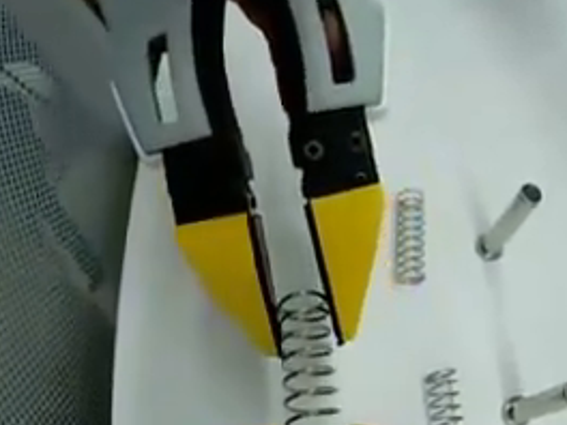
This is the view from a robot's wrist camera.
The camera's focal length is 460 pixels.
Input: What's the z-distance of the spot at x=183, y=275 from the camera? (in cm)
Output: 23.3 cm
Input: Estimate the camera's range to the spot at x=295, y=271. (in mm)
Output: 233 mm
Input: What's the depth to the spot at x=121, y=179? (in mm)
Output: 293 mm
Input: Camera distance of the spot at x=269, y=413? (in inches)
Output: 7.7 in
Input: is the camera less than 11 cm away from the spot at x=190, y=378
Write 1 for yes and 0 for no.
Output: 0
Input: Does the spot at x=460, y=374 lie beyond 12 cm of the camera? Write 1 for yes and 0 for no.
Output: 1
